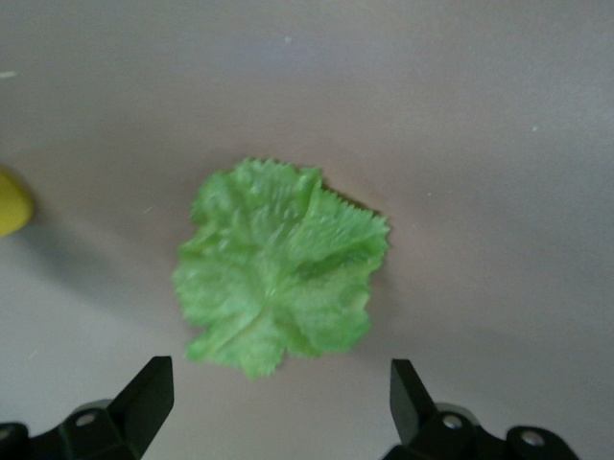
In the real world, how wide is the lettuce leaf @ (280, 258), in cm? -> 11.0 cm
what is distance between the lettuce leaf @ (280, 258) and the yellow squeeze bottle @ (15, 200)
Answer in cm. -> 18.4 cm
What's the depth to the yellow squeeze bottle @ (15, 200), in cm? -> 24.1 cm
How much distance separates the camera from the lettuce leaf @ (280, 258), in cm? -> 20.2 cm
